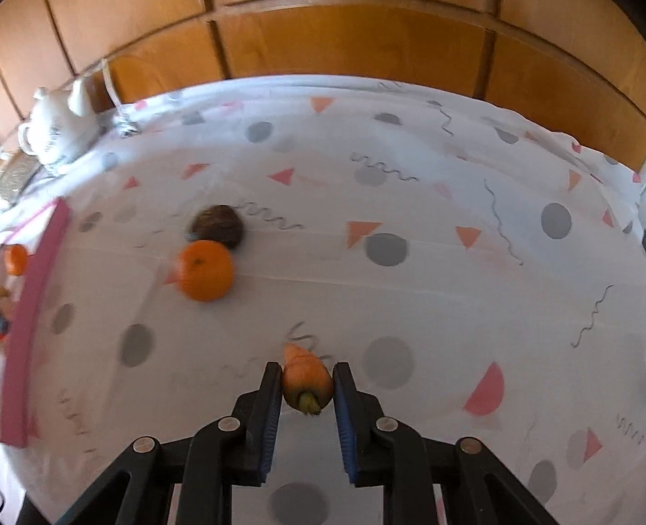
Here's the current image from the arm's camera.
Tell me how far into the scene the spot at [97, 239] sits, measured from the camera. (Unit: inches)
8.5 in
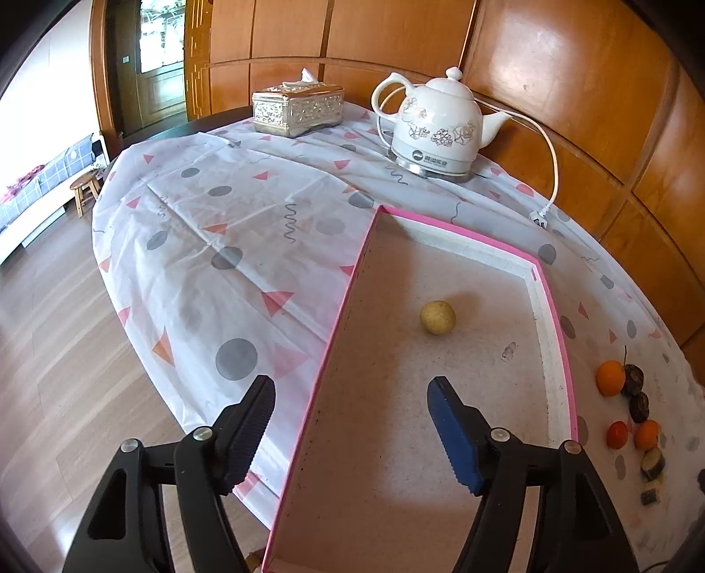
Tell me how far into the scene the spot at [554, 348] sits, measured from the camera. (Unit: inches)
7.3 in
